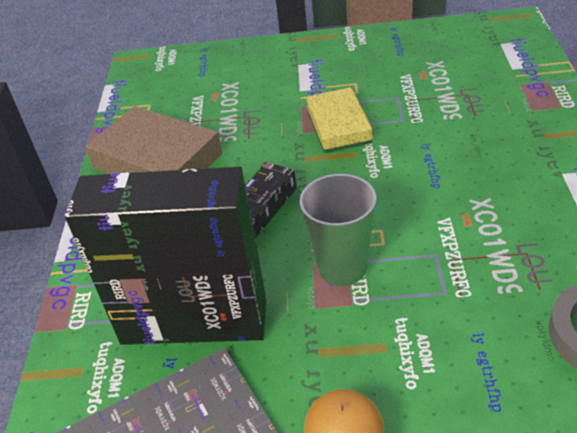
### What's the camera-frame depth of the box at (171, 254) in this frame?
Around 706 mm.

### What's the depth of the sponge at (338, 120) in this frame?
Around 1038 mm.

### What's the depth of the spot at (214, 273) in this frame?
Around 724 mm.

